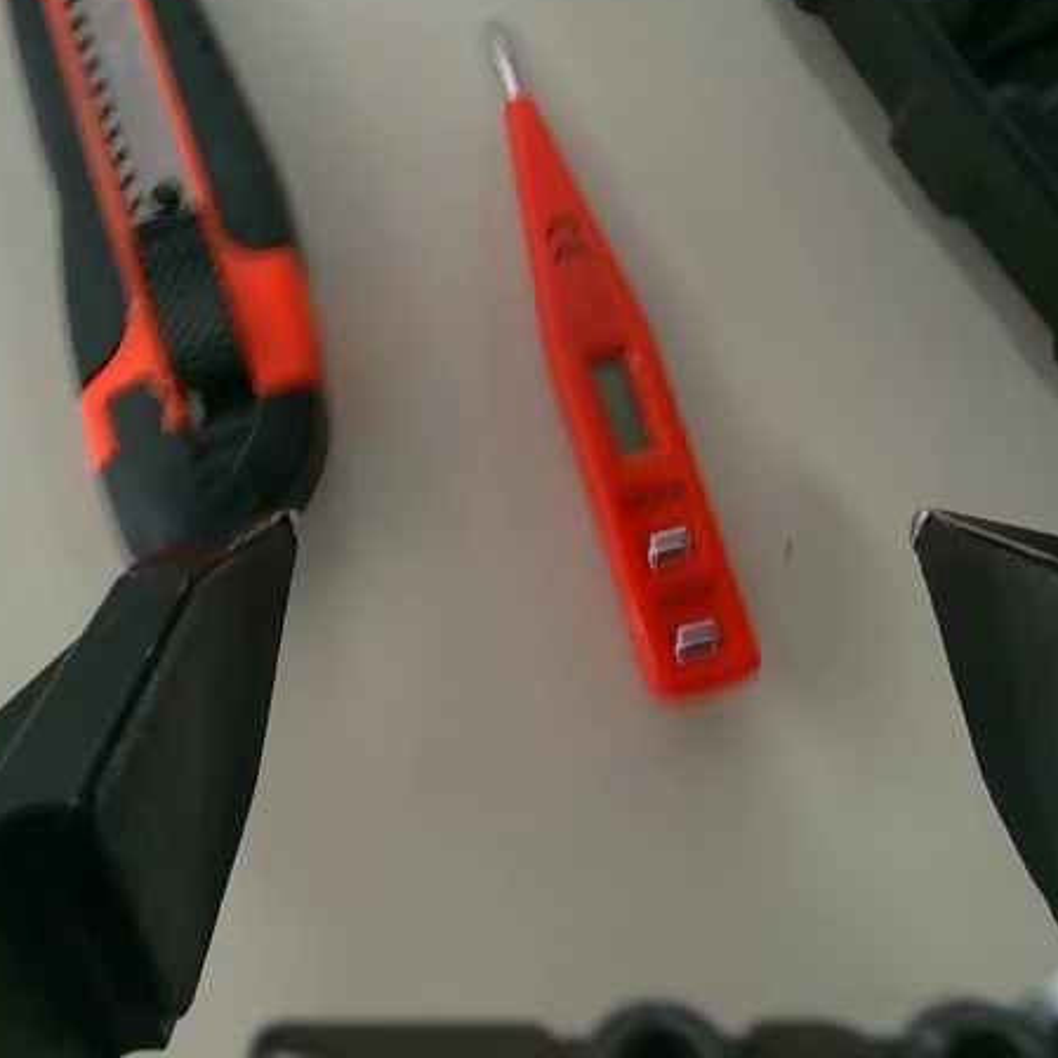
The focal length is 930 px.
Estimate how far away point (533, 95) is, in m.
0.168
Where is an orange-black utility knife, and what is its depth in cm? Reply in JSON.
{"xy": [192, 328], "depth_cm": 14.6}
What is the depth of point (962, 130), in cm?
14.0
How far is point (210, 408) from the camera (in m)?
0.145
